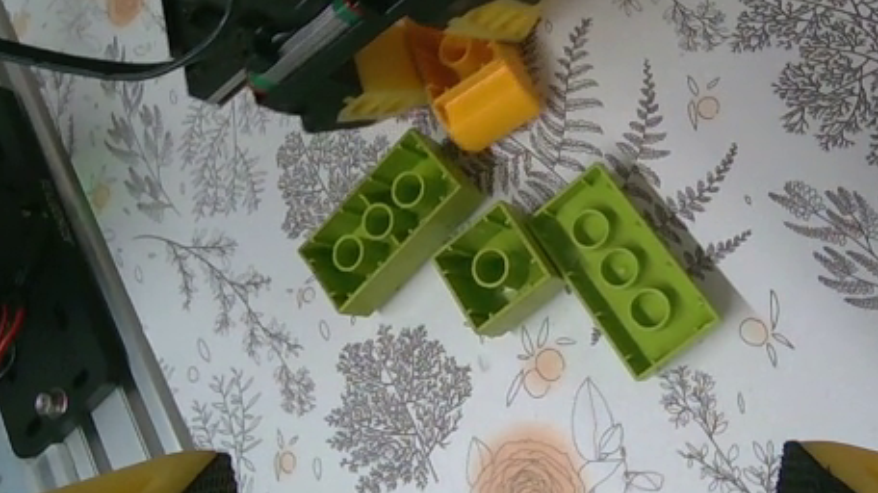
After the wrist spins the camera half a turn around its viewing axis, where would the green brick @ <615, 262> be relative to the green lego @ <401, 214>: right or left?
left

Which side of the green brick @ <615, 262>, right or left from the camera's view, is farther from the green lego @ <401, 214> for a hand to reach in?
right

